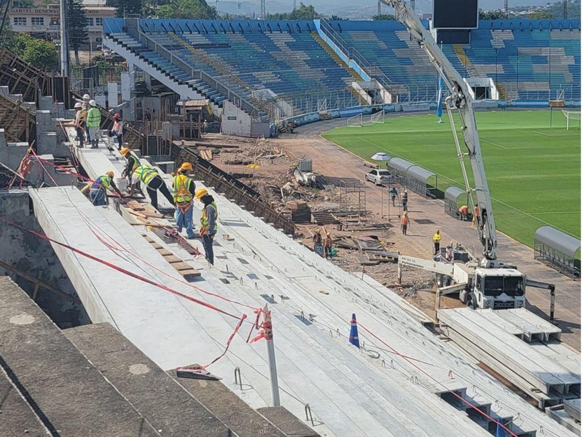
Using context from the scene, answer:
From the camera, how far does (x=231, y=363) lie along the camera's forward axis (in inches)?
391

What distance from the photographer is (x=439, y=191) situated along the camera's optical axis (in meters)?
43.9

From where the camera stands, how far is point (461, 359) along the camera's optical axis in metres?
18.7

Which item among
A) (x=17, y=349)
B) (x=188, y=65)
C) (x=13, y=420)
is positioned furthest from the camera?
(x=188, y=65)

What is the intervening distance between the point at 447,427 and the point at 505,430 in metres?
2.87

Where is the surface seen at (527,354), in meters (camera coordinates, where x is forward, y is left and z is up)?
(18.97, -4.86, -2.79)

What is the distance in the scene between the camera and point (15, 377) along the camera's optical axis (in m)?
5.72

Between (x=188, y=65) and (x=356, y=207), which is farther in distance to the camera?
(x=188, y=65)

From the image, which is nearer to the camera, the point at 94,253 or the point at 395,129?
the point at 94,253

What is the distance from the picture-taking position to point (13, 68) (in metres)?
36.6

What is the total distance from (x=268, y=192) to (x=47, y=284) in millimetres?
24960

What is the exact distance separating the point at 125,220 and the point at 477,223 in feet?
37.9

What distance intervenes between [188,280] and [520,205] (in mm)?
28755

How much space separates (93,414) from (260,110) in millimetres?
67075

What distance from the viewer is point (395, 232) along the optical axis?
35531mm

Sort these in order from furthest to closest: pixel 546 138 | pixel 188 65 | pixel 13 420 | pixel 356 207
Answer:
pixel 188 65 > pixel 546 138 > pixel 356 207 > pixel 13 420

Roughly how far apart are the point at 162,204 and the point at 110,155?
176 inches

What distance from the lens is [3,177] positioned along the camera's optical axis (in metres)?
18.8

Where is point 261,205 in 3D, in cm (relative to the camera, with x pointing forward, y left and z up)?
(3206, 106, 46)

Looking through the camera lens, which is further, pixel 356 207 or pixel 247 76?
pixel 247 76

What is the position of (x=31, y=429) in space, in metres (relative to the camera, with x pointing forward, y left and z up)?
(4.95, 1.39, -1.13)

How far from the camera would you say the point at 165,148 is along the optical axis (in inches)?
1511

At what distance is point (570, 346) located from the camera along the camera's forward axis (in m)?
22.2
